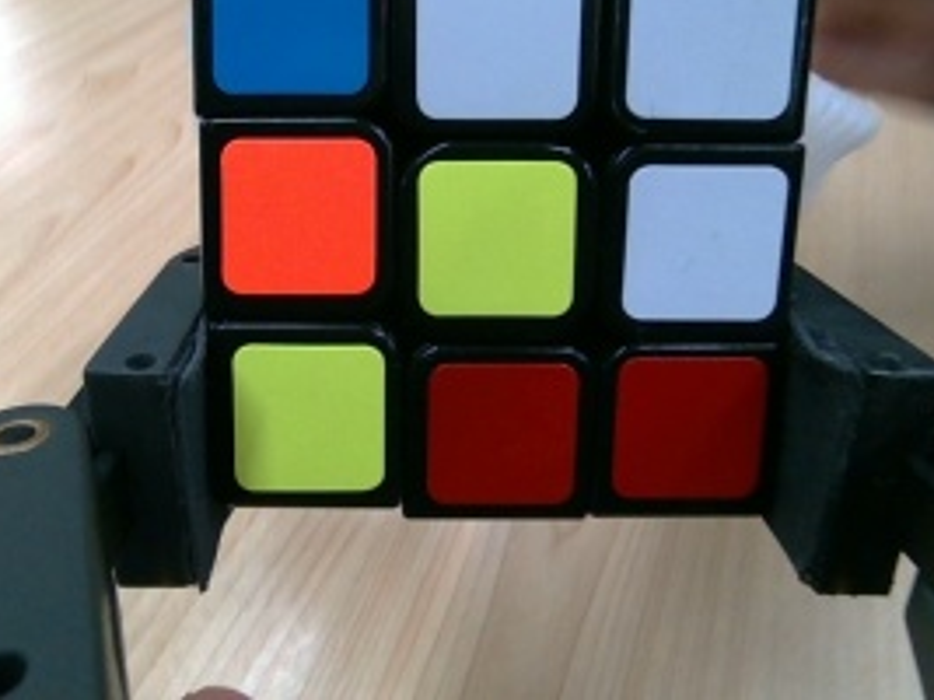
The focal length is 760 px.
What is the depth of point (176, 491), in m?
0.074
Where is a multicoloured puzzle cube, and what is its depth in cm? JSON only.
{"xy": [501, 96], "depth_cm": 7.6}
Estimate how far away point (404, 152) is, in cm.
7.8
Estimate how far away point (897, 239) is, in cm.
28.9
